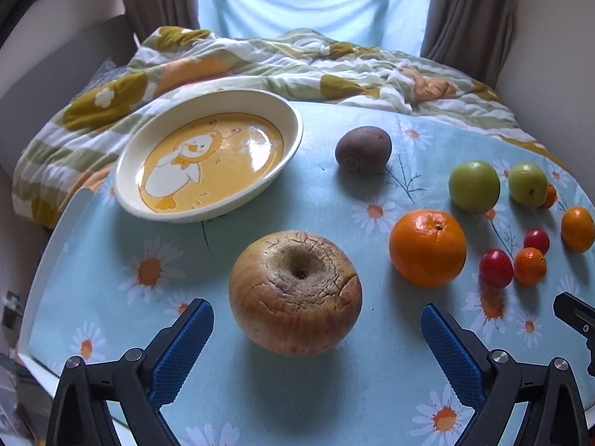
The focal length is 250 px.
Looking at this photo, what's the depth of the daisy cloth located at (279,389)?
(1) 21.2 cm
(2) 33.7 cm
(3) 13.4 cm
3
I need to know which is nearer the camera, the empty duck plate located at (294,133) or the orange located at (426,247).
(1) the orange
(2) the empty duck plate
1
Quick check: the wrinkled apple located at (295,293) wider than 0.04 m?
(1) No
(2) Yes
2
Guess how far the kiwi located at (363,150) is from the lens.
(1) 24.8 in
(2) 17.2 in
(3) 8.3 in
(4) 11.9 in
3
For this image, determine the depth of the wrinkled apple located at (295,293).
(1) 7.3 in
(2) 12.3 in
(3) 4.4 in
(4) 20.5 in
3
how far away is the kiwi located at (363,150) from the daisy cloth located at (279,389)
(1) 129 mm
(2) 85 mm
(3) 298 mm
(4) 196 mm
4
